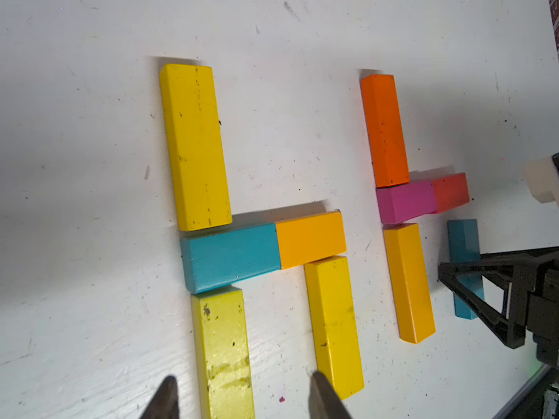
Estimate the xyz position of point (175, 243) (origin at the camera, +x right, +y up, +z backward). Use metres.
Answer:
(-0.062, -0.019, -0.191)

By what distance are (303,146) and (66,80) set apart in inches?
6.29

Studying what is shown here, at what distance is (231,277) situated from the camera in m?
0.20

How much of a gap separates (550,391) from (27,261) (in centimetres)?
54.8

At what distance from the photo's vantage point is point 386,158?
29.0cm

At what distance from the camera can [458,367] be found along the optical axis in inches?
13.99

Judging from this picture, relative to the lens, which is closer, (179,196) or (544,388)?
(179,196)

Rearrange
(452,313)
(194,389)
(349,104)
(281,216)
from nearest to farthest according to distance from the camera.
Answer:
(194,389)
(281,216)
(349,104)
(452,313)

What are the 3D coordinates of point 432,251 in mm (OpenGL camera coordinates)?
(145, -37, -343)

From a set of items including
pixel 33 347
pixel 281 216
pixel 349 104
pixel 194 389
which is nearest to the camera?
pixel 33 347

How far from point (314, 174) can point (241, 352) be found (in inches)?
5.14

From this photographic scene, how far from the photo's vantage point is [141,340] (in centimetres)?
17.7

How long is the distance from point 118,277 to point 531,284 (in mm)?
289

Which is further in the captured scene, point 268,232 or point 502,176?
point 502,176

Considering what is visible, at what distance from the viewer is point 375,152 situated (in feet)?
0.97

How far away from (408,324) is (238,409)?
0.17m

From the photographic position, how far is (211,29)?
213 millimetres

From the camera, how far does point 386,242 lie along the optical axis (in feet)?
0.99

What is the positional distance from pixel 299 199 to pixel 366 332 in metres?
0.12

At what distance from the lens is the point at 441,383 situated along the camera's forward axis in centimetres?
33.6

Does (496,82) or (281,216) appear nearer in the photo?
(281,216)

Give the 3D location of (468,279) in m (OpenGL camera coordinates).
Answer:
(0.175, -0.061, -0.340)

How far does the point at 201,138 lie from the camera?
0.19 meters
